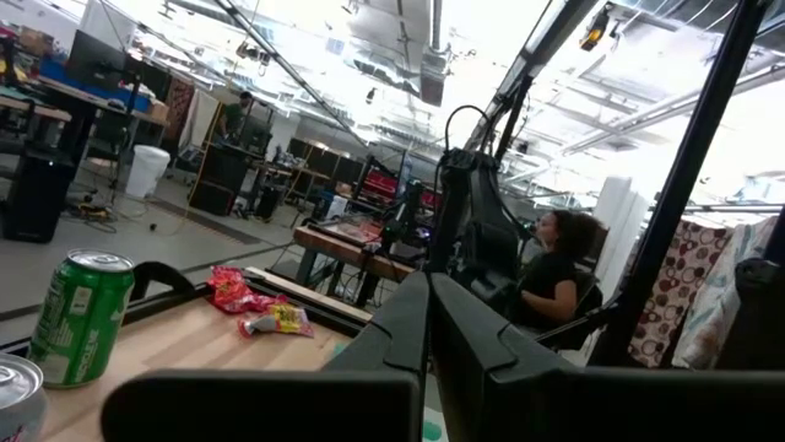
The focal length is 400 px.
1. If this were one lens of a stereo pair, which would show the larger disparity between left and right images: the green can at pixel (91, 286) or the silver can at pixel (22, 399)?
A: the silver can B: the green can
A: the silver can
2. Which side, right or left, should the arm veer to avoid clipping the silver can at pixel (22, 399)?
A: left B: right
B: right
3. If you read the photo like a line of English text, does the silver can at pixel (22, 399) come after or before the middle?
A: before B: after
A: before
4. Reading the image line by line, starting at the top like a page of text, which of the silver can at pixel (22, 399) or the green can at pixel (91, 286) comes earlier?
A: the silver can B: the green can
B: the green can
